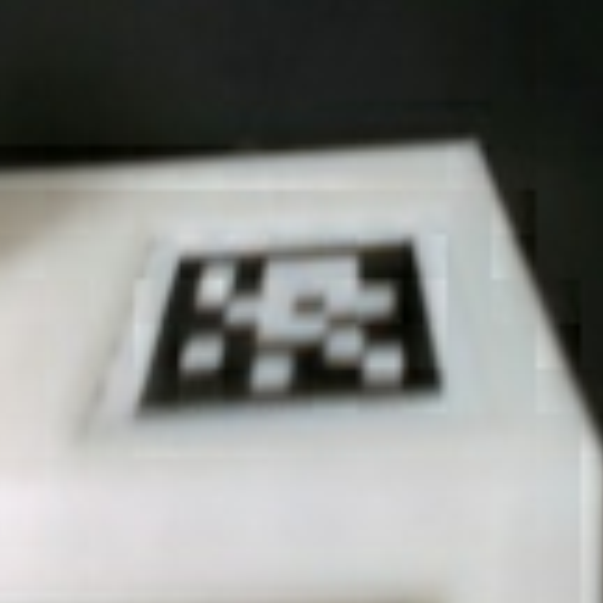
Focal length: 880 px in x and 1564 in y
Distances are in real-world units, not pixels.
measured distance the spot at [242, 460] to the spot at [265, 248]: 0.025 meters
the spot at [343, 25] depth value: 0.088 meters
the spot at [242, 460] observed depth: 0.052 meters
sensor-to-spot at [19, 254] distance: 0.077 meters
